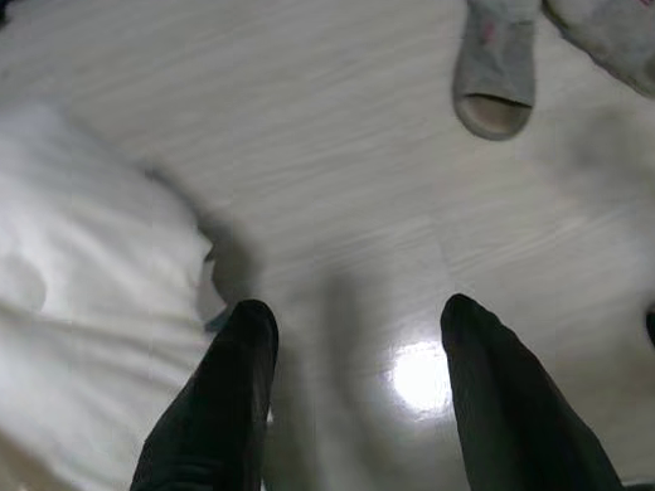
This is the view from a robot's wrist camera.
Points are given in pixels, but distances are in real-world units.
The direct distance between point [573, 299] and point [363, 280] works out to 0.26 meters.
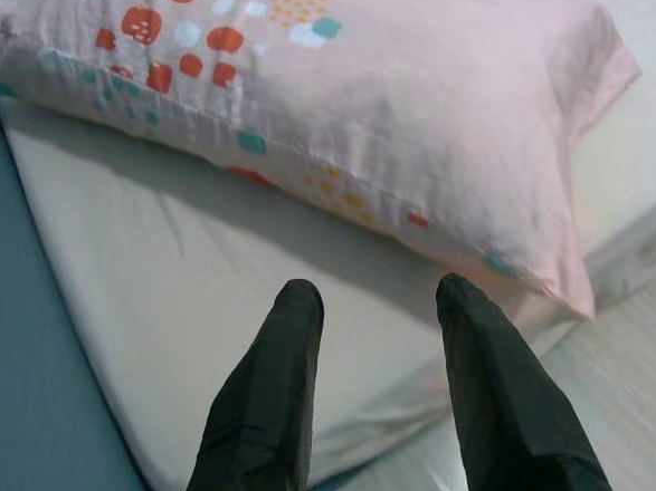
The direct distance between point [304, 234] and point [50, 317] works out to 0.23 meters.
